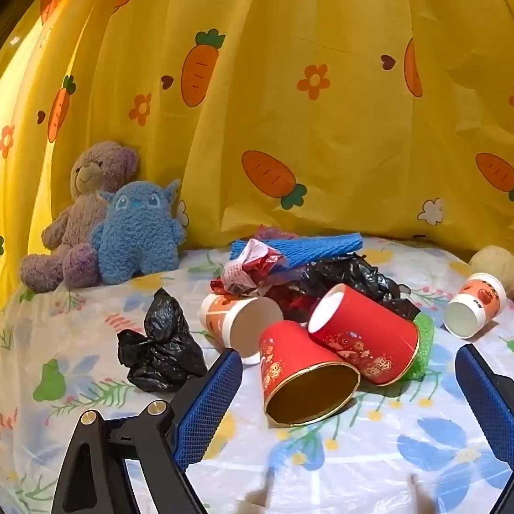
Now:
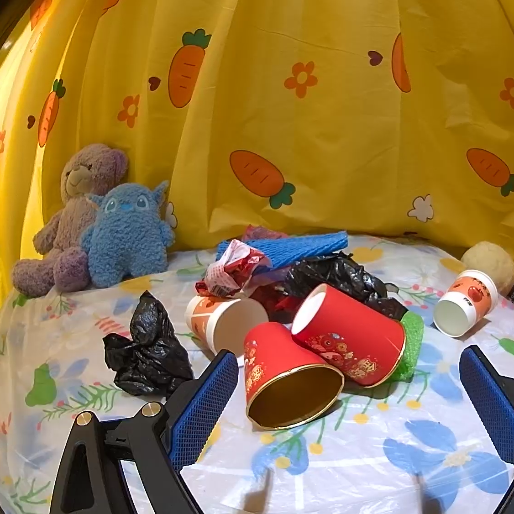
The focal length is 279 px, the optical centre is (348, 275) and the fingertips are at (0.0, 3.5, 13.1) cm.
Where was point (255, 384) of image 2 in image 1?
[273, 381]
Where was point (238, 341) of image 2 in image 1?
[253, 339]
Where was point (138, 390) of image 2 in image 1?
[152, 387]
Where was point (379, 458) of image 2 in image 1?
[393, 454]
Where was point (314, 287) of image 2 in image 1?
[330, 287]
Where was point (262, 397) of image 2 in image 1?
[280, 394]
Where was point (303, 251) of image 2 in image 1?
[318, 252]
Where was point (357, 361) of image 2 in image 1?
[373, 359]
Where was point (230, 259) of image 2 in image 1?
[248, 258]
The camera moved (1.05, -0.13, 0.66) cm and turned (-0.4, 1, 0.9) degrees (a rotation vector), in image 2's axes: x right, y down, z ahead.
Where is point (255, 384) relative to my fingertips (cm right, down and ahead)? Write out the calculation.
In image 1: (273, 381)
Lens distortion: too large to triangulate
Depth ≈ 18.4 cm
Right of the camera ≈ -6.8 cm
Down from the camera ≈ 7.9 cm
Offset = (right, down, depth) - fingertips = (-6.8, 7.9, 18.4) - (0.0, 3.5, 13.1) = (-6.8, 4.4, 5.3) cm
Between the fingers? no
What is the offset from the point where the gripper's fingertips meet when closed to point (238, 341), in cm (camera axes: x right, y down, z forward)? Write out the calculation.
In image 1: (253, 339)
Lens distortion: too large to triangulate
Depth ≈ 25.7 cm
Right of the camera ≈ -11.0 cm
Down from the camera ≈ 6.6 cm
Offset = (right, down, depth) - fingertips = (-11.0, 6.6, 25.7) - (0.0, 3.5, 13.1) = (-11.0, 3.1, 12.6) cm
Between the fingers? no
